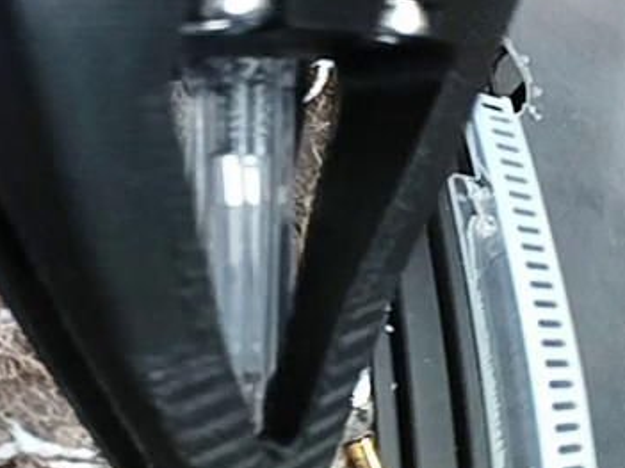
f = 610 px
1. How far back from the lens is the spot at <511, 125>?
Around 365 mm.
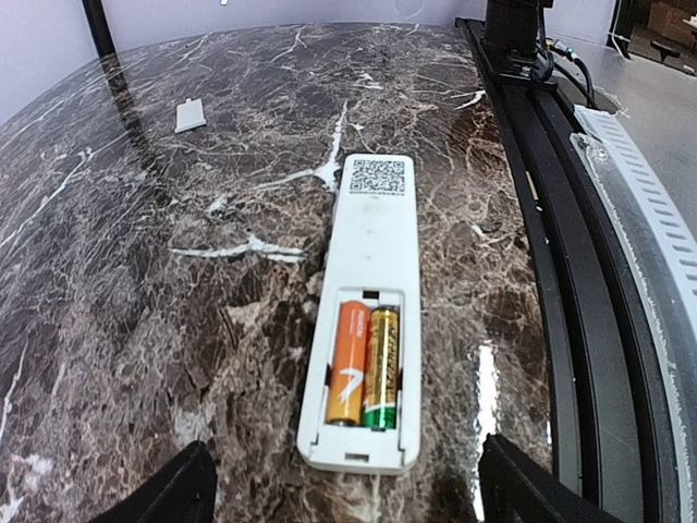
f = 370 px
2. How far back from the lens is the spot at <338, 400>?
Around 106 mm.
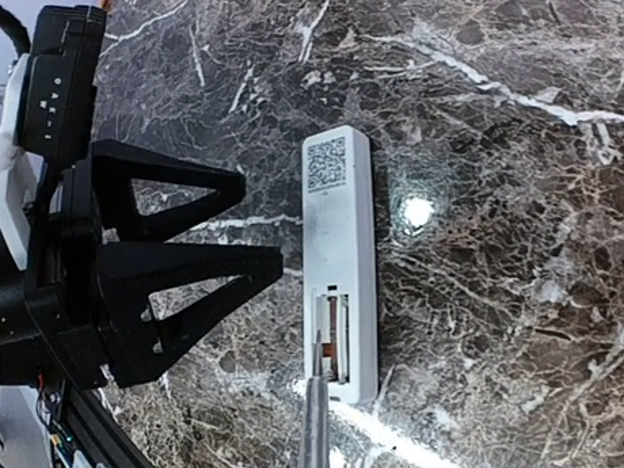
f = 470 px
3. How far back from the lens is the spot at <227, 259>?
Around 187 mm.
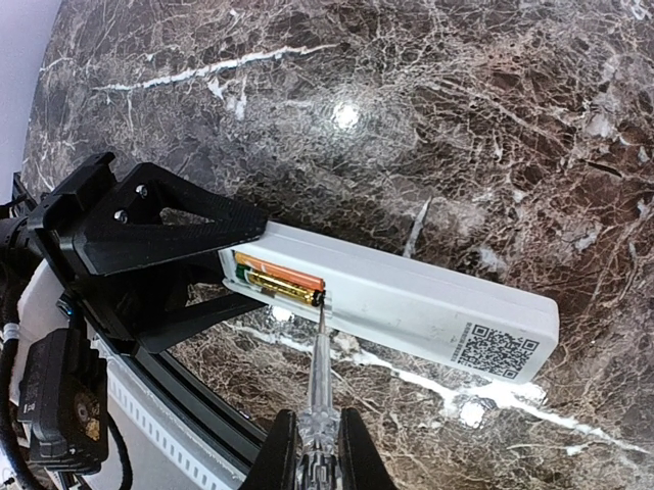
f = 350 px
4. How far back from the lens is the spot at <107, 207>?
Around 135 mm.
